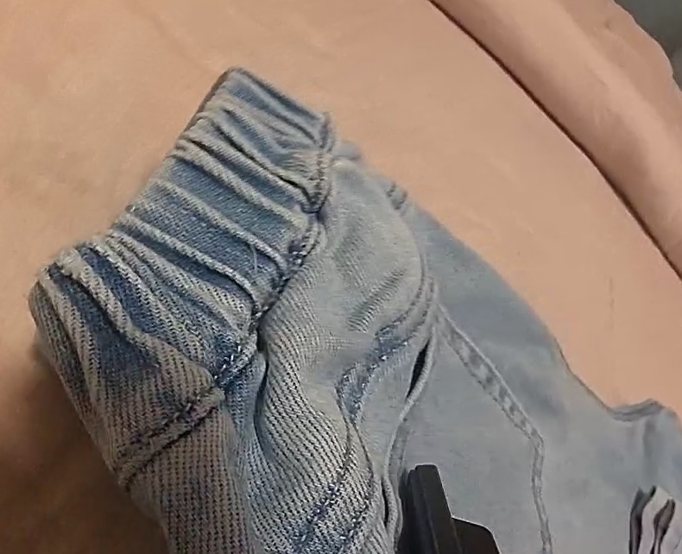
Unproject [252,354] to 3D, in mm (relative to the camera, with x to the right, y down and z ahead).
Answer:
(-15, 13, 89)

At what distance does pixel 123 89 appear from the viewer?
17.3 cm

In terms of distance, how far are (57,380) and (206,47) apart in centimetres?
16.2

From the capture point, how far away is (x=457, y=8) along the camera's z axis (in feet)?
1.48

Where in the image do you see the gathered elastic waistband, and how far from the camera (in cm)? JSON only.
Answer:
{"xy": [198, 220], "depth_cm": 9.8}

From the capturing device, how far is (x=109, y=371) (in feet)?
0.26

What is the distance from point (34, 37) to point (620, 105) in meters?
0.48

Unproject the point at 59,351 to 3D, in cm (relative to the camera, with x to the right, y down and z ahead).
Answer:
(-4.9, 1.2, 8.4)

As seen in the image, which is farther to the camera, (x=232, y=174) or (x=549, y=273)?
(x=549, y=273)

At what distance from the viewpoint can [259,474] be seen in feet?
0.26

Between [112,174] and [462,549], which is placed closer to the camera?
[462,549]

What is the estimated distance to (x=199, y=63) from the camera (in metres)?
0.21

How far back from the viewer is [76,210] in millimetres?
138

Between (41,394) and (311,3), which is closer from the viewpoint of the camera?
(41,394)

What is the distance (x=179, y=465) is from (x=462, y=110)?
32.4 centimetres

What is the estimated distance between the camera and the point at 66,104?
0.15 meters

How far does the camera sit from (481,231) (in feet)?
0.89

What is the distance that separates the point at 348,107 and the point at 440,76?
5.37 inches
